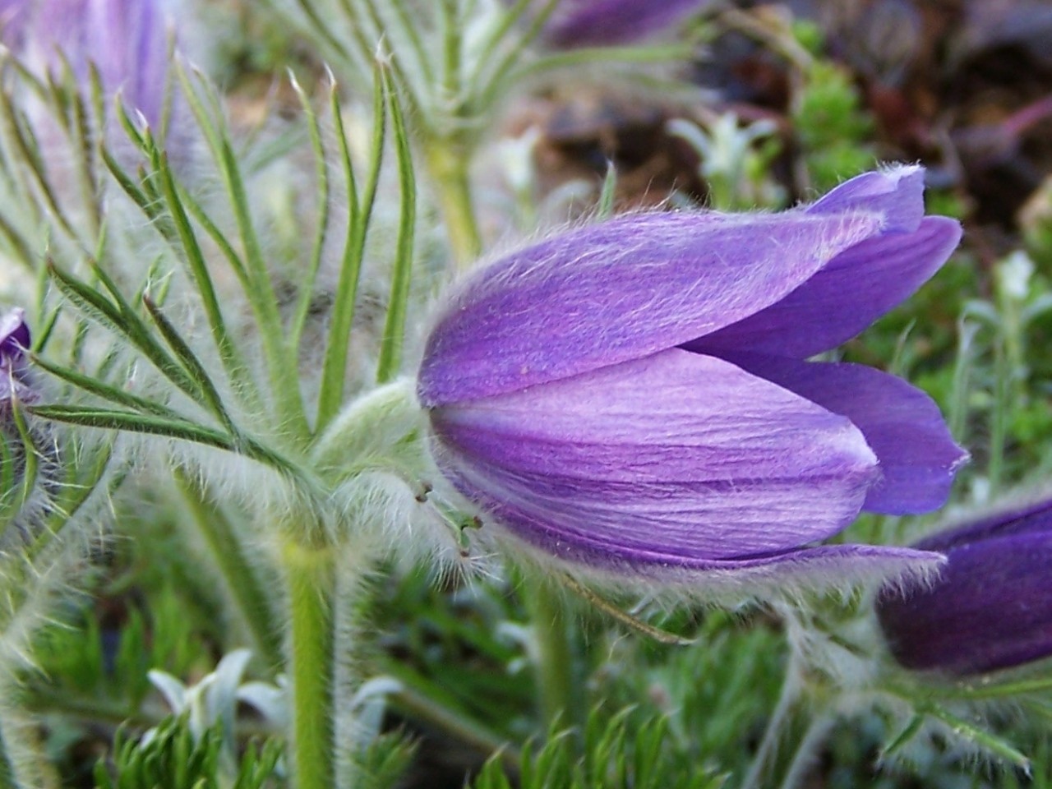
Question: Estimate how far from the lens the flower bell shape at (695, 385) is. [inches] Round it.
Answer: Around 5 in

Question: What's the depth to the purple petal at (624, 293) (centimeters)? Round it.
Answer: Around 14 cm

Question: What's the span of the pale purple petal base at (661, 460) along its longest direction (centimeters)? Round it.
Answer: Around 3 cm

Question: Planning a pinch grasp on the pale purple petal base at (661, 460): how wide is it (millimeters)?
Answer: Around 16 mm

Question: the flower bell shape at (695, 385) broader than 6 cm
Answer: No

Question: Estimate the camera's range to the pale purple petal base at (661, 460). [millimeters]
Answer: Around 139 mm

